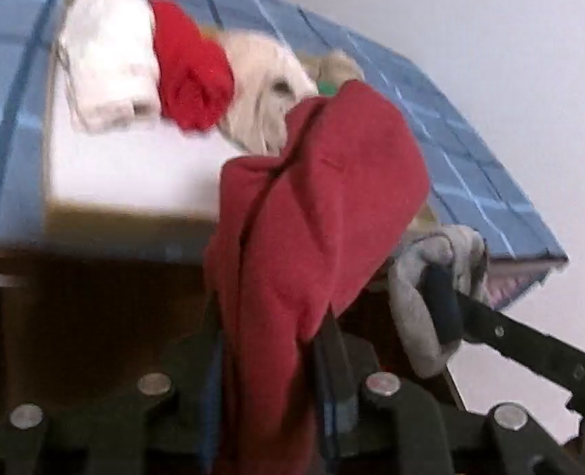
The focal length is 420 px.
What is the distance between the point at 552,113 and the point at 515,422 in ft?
2.86

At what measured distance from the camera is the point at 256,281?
10.4cm

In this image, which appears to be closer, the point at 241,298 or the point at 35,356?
the point at 241,298

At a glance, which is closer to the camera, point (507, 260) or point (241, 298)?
point (241, 298)

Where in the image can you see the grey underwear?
(411, 314)

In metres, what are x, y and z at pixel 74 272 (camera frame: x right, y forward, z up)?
(-0.116, 0.204, -0.021)

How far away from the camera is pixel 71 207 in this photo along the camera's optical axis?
17.5 cm

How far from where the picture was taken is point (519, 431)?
0.218 ft

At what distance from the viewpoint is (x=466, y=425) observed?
0.07 metres

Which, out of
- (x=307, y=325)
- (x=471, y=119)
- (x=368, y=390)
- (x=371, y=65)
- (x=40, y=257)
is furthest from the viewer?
(x=471, y=119)

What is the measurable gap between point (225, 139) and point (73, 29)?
14.5cm

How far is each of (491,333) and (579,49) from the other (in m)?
0.79

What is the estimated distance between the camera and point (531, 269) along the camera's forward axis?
0.53 meters

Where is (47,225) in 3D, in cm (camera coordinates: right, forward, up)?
(-11.8, 18.0, 0.4)

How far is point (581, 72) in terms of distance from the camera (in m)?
0.66

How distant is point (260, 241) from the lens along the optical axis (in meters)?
0.11

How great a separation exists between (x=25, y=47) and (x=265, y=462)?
338 mm

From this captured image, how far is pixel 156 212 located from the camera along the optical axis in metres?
0.20
